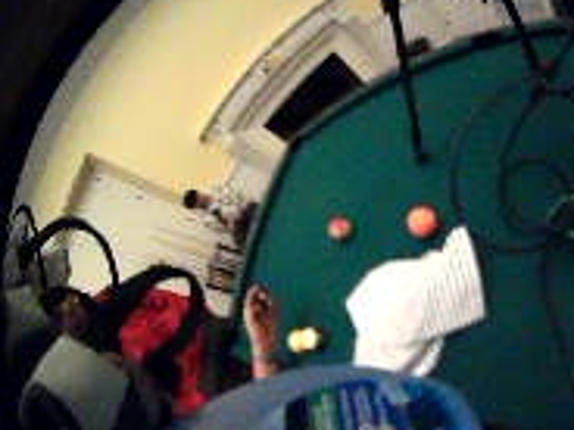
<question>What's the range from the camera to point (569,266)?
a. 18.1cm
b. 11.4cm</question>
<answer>a</answer>
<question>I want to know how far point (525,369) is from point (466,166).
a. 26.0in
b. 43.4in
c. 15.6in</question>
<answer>c</answer>
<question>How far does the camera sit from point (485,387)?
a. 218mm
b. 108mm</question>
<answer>a</answer>
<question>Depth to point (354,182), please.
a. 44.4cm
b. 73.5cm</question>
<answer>b</answer>
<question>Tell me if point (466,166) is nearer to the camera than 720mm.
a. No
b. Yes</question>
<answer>b</answer>
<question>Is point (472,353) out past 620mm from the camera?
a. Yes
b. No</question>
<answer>b</answer>
